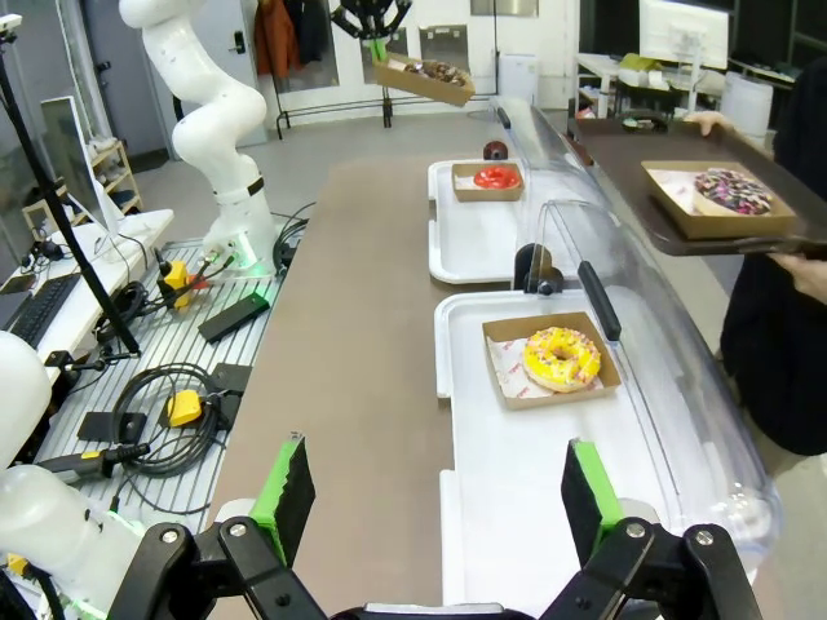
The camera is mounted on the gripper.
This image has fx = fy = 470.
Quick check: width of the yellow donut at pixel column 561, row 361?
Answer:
Roughly 0.092 m.
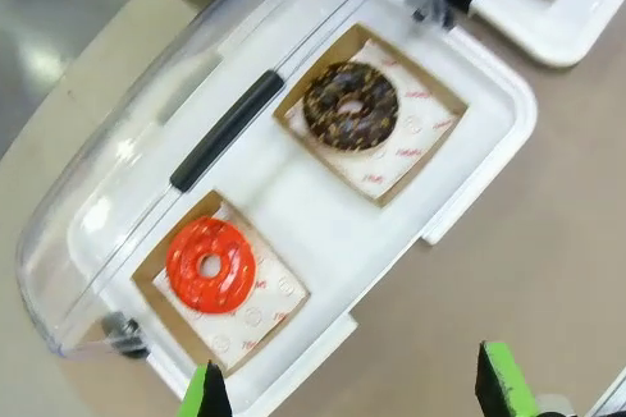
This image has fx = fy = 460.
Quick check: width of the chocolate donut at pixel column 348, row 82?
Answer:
Roughly 0.089 m.
